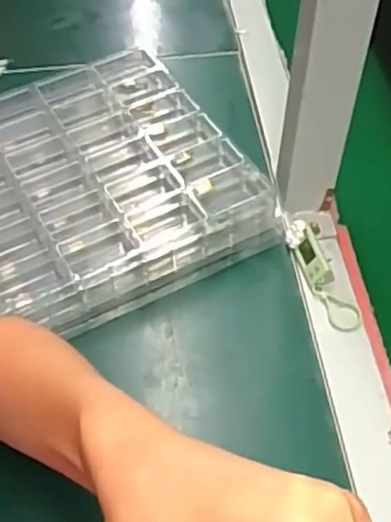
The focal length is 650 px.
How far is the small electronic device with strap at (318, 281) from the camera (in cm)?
50.7
